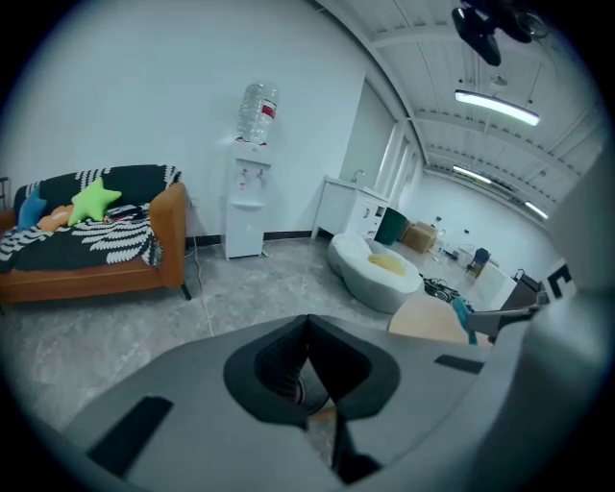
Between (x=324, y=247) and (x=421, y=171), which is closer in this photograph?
(x=324, y=247)

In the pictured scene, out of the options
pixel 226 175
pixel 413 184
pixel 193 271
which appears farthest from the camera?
pixel 413 184

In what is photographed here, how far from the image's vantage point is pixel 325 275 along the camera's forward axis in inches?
46.74

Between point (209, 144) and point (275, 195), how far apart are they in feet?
2.31

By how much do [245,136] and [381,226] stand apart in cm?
250.0

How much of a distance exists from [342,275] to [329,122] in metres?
1.55

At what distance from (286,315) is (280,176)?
1.16 metres

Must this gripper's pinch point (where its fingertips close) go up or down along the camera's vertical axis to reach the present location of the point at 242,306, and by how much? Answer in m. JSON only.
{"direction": "down", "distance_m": 0.274}

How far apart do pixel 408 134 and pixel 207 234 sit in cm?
441.0

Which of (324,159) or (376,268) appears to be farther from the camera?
(324,159)

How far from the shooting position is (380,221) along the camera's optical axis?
204.4 cm

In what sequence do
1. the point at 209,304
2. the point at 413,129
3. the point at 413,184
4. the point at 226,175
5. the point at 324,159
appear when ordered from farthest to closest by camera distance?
the point at 413,184 → the point at 413,129 → the point at 324,159 → the point at 226,175 → the point at 209,304

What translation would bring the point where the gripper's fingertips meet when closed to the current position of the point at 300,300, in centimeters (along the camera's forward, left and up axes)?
(75.7, 4.0, -28.8)

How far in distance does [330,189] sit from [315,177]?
0.22 m

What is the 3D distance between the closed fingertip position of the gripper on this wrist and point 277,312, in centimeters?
72.1

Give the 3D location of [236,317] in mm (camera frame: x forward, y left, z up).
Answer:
(638, 341, -359)

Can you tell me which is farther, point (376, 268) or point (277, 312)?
point (376, 268)

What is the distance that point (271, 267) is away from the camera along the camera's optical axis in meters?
1.10

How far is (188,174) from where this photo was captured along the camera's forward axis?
79.9cm

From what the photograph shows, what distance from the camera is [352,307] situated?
90.2cm

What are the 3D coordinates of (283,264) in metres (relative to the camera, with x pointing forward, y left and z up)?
(1.182, 0.178, -0.159)

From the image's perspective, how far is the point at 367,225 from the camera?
1806mm

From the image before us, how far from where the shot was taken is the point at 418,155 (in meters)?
3.27

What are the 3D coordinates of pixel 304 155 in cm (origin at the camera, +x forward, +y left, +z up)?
(129.1, 1.3, 89.2)

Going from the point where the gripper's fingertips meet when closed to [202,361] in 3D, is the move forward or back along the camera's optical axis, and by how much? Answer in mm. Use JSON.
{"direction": "back", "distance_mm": 57}

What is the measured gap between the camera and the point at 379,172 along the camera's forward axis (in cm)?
252.7

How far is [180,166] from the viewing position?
0.74 m
